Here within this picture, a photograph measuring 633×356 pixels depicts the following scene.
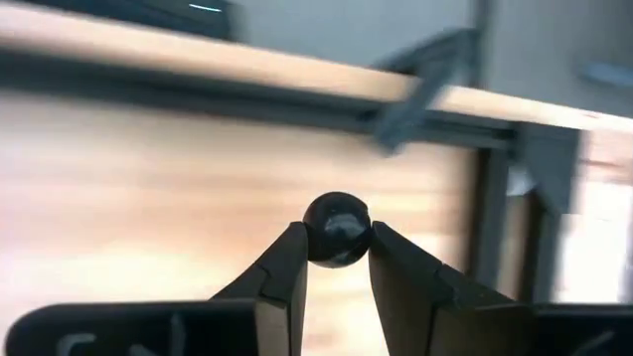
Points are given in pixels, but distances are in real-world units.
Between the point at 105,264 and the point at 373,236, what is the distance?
14.0cm

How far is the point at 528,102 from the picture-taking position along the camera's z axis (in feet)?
0.80

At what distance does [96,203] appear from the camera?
158mm

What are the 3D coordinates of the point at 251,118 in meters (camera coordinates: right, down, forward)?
(-0.033, -0.030, 0.164)

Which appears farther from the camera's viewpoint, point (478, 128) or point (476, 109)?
point (476, 109)

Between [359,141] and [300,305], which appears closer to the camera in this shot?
[300,305]

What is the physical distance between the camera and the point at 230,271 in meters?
0.18

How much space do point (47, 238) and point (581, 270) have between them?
0.38 metres

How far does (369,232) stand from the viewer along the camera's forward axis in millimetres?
102

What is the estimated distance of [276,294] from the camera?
6.1 cm

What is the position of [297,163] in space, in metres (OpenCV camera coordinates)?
(-0.011, -0.008, 0.191)

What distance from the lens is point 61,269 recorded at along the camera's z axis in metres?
0.15

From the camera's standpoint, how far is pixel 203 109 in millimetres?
160

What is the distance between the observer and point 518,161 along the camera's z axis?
8.61 inches

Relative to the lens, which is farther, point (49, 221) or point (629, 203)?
point (629, 203)

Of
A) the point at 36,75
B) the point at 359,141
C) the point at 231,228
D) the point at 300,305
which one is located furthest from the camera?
the point at 359,141

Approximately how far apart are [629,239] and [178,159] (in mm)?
387

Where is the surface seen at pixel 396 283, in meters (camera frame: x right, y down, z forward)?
(0.020, 0.026, 0.081)

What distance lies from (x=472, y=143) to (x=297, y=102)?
11.5cm

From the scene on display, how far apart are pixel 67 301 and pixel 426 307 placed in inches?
6.82

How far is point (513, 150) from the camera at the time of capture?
0.714ft

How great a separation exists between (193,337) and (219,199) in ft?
0.48

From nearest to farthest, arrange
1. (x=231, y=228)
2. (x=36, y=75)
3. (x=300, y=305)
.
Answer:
(x=300, y=305)
(x=36, y=75)
(x=231, y=228)
